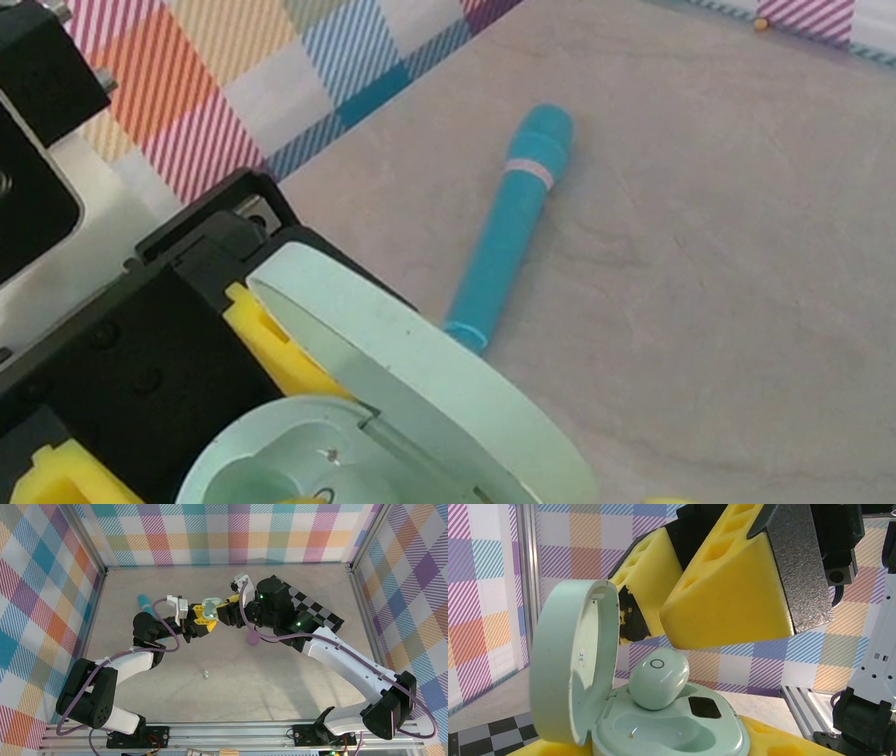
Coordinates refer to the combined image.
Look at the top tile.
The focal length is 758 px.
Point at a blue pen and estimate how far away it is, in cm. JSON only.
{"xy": [510, 222], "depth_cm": 52.6}
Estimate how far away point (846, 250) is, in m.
0.471
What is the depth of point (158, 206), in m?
0.688
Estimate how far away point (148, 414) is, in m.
0.170
